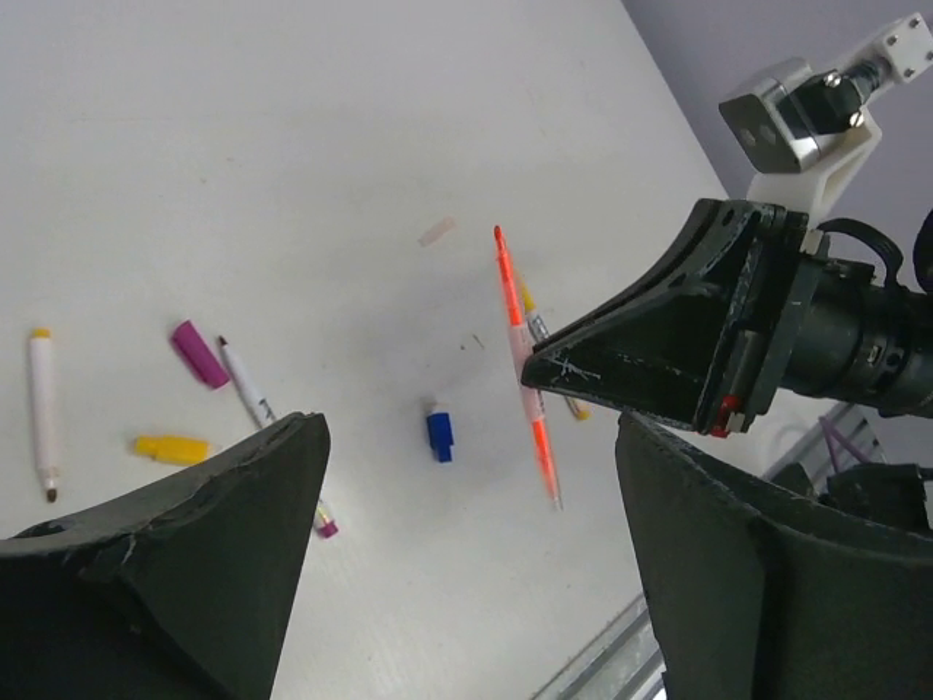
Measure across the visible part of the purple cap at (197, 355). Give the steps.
True size ~ 4.0 cm
Endpoints: (178, 328), (219, 386)
Size in the image = sqrt((219 - 178)**2 + (386 - 328)**2) = 71 px
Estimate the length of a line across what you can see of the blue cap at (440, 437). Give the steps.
True size ~ 3.2 cm
Endpoints: (437, 414), (444, 461)
Size in the image = sqrt((444 - 437)**2 + (461 - 414)**2) = 48 px
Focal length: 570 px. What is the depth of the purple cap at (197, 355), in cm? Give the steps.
Depth = focal length * true size / size in the image = 570 * 4.0 / 71 = 32.1 cm
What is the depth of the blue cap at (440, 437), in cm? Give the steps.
Depth = focal length * true size / size in the image = 570 * 3.2 / 48 = 38.0 cm
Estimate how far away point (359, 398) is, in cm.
37.7
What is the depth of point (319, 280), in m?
0.391
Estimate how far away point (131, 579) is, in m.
0.066
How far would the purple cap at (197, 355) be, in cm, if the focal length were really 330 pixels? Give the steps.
Depth = focal length * true size / size in the image = 330 * 4.0 / 71 = 18.6 cm
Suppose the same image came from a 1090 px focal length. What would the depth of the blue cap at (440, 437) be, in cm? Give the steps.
Depth = focal length * true size / size in the image = 1090 * 3.2 / 48 = 72.7 cm
